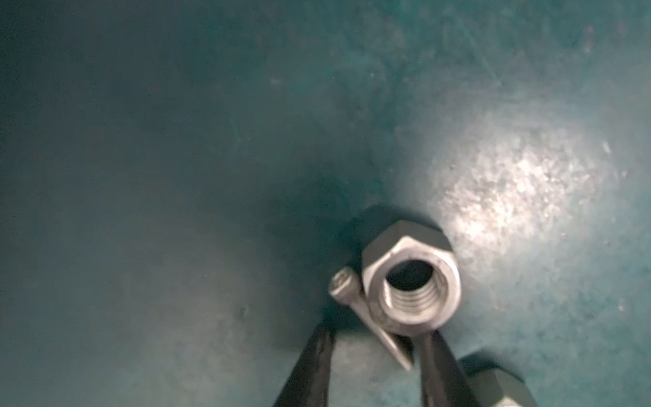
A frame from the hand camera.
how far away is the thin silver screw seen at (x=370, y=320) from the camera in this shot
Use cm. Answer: Depth: 9.4 cm.
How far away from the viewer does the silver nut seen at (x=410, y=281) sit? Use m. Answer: About 0.092 m from the camera.
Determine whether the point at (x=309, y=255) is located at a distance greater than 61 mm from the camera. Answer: Yes
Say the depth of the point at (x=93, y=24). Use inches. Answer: The depth is 3.1 in.
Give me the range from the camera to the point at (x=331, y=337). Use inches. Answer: Roughly 3.8 in.
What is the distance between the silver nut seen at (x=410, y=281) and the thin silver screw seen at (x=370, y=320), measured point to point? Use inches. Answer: That's roughly 0.6 in.
